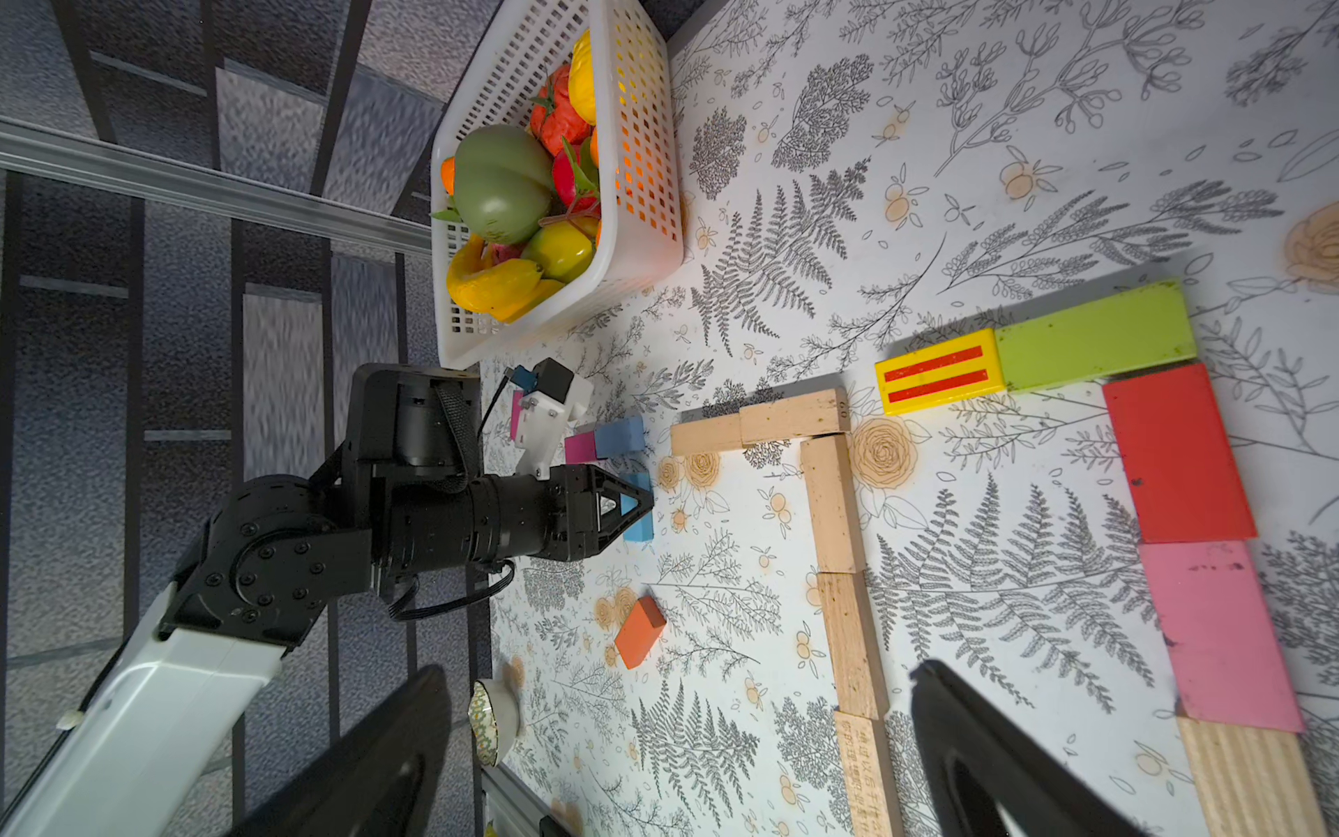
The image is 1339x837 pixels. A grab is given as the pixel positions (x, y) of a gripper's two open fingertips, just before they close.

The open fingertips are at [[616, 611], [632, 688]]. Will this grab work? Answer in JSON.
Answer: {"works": false, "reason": "slips"}

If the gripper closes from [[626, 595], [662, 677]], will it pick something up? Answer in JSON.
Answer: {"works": true}

